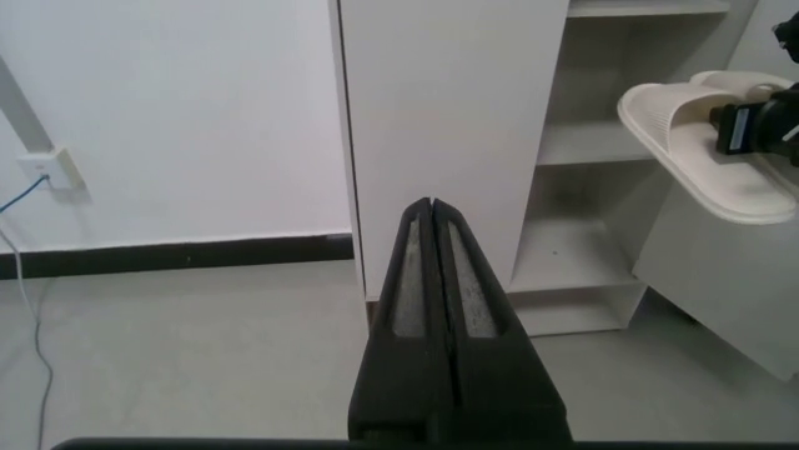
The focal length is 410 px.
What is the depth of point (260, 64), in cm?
59.5
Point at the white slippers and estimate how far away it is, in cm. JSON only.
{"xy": [700, 138], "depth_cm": 32.9}
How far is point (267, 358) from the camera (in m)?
0.648
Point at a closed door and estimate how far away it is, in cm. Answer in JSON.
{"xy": [450, 113], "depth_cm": 42.0}
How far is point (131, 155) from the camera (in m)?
0.655
